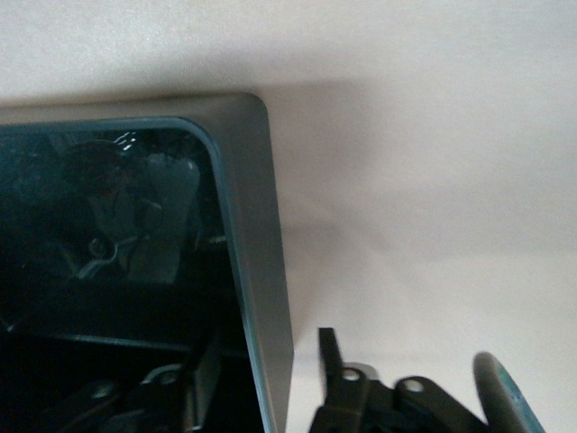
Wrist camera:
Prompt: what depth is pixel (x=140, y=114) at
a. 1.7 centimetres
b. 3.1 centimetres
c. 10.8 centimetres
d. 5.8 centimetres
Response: c. 10.8 centimetres

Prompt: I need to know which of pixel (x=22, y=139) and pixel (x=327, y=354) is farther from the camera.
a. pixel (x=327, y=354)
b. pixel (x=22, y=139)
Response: b. pixel (x=22, y=139)

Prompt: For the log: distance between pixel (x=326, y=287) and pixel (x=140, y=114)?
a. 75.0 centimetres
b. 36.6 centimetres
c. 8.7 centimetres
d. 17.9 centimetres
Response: d. 17.9 centimetres

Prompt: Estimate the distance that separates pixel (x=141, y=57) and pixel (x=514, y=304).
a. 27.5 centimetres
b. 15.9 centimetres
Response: a. 27.5 centimetres

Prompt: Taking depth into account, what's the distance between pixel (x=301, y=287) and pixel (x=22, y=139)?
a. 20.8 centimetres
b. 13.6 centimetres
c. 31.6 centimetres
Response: a. 20.8 centimetres

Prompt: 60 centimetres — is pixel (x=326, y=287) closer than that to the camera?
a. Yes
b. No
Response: a. Yes

